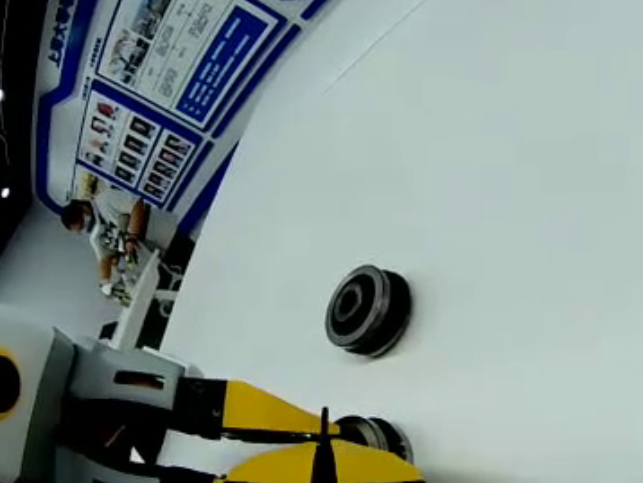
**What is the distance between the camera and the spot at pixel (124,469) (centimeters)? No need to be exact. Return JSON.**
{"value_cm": 12}

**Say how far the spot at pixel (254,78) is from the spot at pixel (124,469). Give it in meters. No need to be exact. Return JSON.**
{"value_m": 2.56}

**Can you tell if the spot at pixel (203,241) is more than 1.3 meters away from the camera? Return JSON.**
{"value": false}

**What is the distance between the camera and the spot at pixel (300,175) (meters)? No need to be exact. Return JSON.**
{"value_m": 0.40}

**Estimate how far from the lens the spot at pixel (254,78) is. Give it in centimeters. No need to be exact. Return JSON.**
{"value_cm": 235}

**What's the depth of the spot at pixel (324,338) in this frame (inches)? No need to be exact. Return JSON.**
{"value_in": 9}

